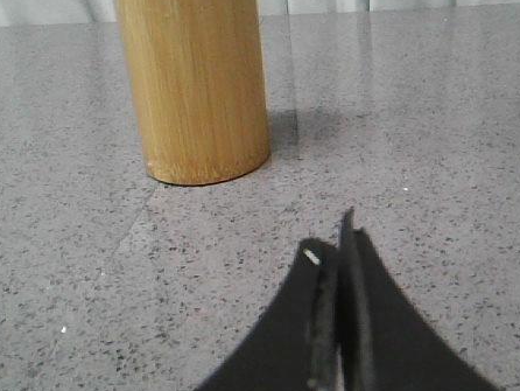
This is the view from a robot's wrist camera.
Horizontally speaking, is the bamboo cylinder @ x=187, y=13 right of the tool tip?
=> nope
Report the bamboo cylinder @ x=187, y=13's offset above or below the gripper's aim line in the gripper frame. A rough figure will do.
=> up: 2 cm
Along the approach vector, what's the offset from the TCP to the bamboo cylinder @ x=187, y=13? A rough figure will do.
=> 21 cm
